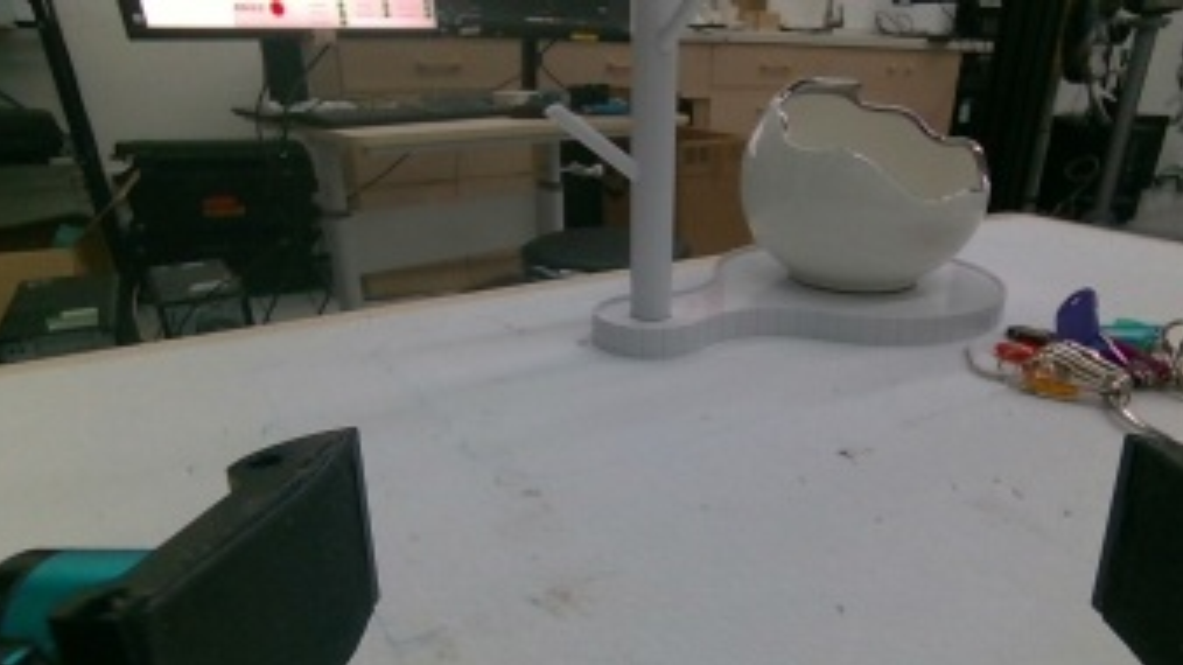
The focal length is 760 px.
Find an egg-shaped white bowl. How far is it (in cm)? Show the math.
Location: (862, 187)
Edges: (752, 143), (957, 248)
Apparent size = √((957 - 752)² + (248 - 143)²) = 230 px
True size ≈ 12.2 cm
Distance = focal length · true size / apparent size = 760 · 12.2 / 230 = 40.3 cm
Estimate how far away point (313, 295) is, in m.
2.31
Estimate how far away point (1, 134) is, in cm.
229.9
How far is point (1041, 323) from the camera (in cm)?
42.2
